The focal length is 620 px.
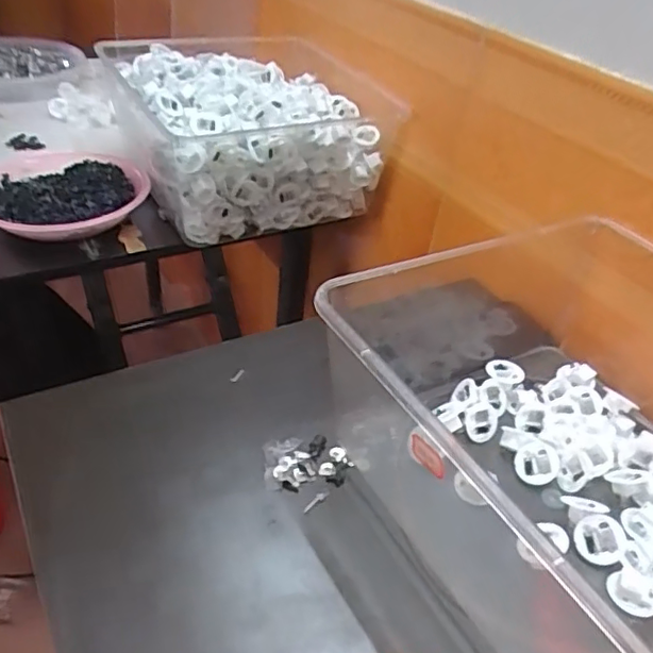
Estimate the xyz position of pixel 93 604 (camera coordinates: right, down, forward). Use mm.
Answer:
(-145, 173, 385)

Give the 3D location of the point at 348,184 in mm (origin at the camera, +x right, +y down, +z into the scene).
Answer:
(27, -176, 767)

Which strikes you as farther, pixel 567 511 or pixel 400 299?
pixel 400 299

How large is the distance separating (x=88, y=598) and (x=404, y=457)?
0.243 meters

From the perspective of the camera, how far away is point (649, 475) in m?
0.486

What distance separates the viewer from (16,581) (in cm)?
109.0

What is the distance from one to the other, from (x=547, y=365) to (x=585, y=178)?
180 mm

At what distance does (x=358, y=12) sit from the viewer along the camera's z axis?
751 mm

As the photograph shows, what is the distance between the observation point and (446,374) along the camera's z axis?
1.837 feet

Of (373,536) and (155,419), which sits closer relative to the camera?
(373,536)

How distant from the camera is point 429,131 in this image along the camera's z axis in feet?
2.387

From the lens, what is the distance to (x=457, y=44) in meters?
0.652

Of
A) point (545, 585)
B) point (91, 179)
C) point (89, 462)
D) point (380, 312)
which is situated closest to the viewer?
point (545, 585)

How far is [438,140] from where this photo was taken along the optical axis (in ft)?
2.360

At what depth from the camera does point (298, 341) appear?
0.585 m

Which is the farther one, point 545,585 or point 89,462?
point 89,462

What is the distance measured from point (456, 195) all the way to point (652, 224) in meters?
0.250

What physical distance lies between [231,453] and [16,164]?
535 millimetres

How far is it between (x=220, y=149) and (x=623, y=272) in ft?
1.341

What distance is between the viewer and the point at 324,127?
697mm

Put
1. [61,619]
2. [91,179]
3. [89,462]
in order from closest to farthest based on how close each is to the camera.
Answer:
[61,619], [89,462], [91,179]

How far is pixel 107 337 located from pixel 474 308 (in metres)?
0.487

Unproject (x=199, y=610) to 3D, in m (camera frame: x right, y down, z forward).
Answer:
(-0.080, 0.179, 0.389)
